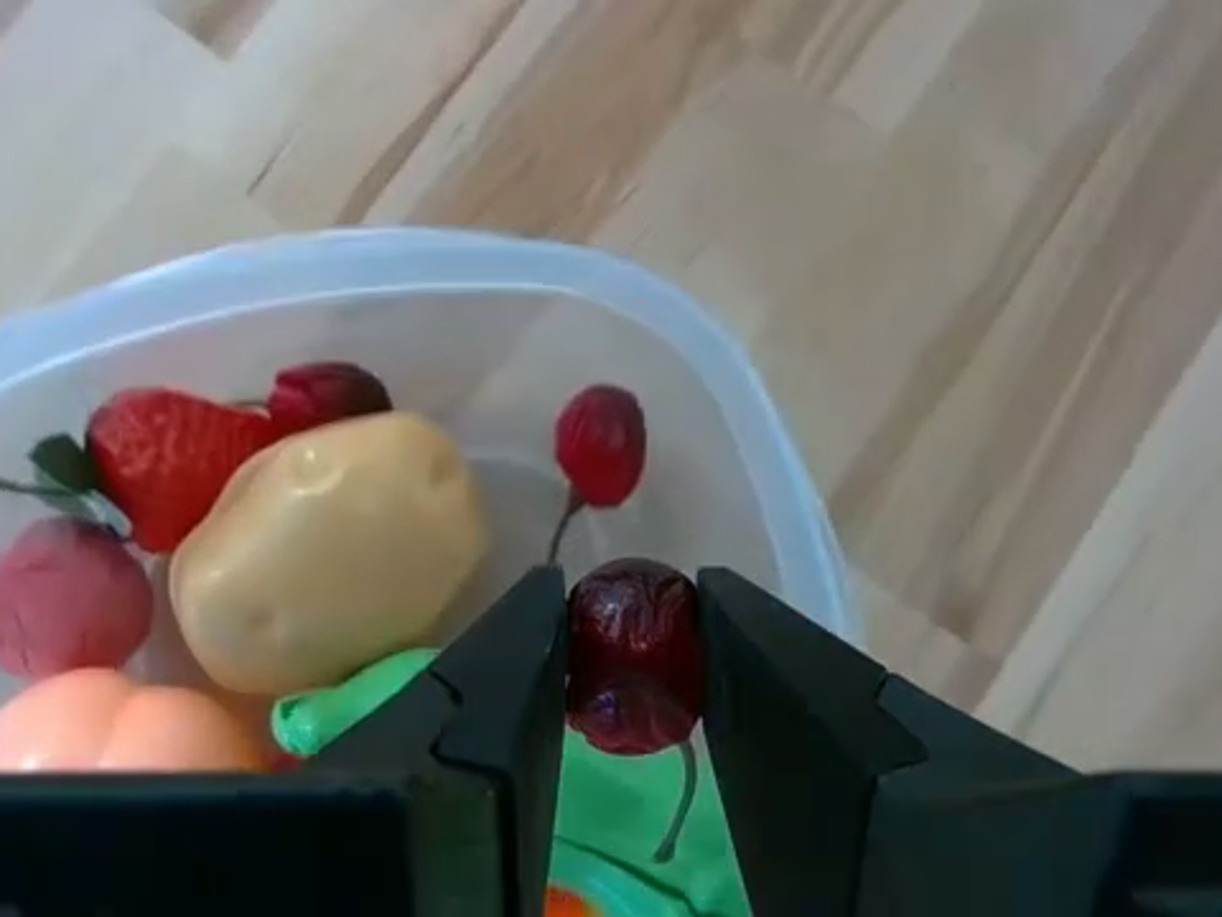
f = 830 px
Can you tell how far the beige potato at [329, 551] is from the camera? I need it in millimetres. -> 138 mm.
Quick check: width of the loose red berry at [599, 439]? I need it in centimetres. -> 1.7 cm.
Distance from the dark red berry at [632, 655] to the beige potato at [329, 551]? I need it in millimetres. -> 64 mm.
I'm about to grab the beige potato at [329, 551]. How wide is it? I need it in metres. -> 0.056 m.
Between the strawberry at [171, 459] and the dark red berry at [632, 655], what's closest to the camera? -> The dark red berry.
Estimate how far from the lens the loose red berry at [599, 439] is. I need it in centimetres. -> 15.9 cm.
